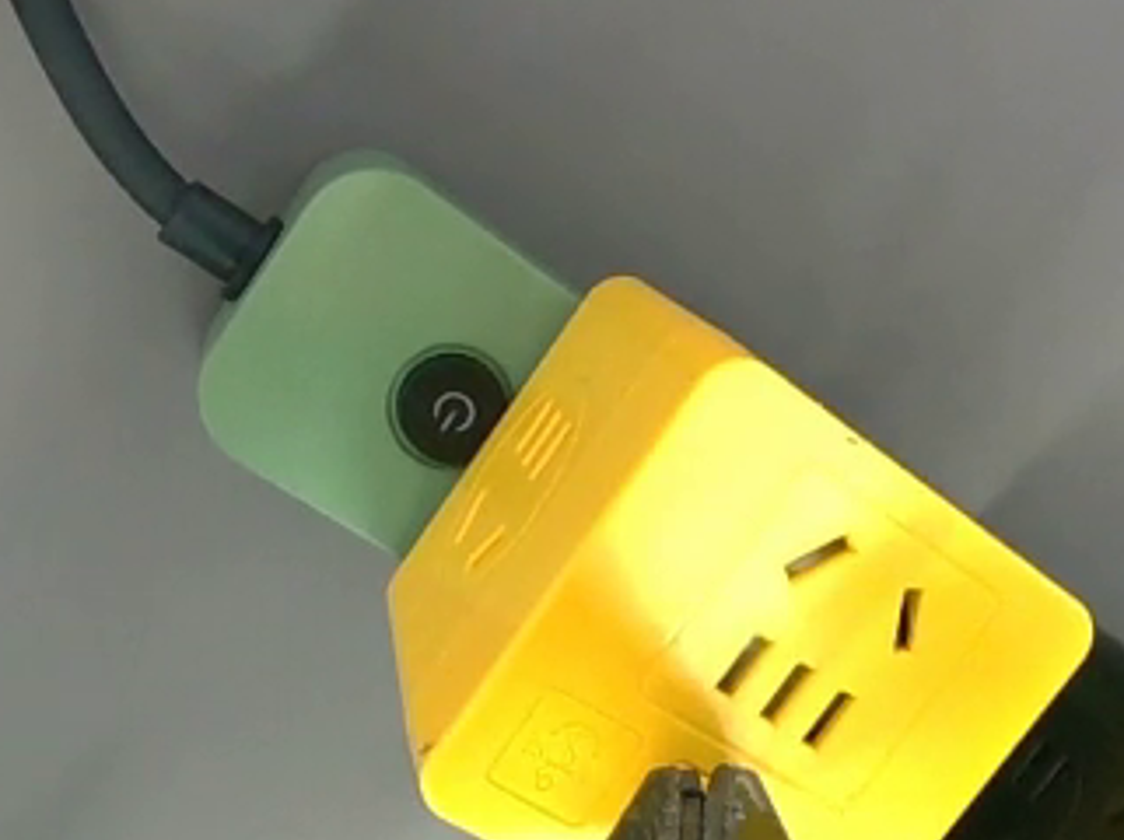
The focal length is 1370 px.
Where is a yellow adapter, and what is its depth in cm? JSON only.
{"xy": [670, 572], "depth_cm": 14.1}
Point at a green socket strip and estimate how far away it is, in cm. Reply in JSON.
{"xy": [390, 327], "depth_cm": 18.6}
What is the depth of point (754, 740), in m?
0.151
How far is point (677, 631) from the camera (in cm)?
14.4
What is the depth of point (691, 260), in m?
0.219
